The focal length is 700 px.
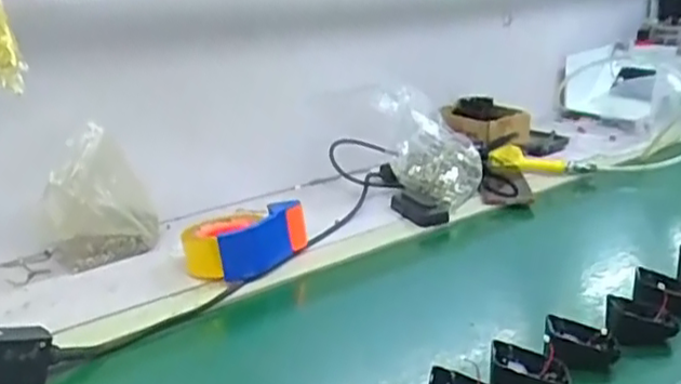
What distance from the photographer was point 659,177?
3.932 ft

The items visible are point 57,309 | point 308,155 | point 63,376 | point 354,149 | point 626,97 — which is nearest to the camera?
point 63,376

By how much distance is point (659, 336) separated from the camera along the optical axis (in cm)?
69.1

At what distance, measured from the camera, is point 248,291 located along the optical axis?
0.834m

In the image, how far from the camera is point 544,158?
1.280 m

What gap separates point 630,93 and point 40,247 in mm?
1205

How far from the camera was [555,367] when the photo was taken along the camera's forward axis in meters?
0.635

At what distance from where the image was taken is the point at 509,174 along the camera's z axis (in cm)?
123.5

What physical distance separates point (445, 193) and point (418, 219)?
84mm

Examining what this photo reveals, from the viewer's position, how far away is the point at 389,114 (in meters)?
1.098

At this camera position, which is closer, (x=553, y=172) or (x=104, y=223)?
(x=104, y=223)

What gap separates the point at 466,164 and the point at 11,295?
0.673 meters

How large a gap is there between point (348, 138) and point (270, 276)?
0.439m

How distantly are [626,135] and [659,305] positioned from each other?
786mm

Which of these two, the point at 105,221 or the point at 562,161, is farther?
the point at 562,161

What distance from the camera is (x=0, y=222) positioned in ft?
3.066

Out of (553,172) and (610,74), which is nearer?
(553,172)

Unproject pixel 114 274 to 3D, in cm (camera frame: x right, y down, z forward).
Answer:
(-28.7, 10.4, 88.1)

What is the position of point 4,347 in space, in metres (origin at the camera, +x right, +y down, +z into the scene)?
(-0.295, 0.137, 0.612)

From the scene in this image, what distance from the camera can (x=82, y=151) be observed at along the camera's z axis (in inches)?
33.66

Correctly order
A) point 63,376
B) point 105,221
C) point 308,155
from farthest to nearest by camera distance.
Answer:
point 308,155 > point 105,221 > point 63,376

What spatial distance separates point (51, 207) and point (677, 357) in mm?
710

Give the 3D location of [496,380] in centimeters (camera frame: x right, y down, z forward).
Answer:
(13.3, 16.1, 59.5)
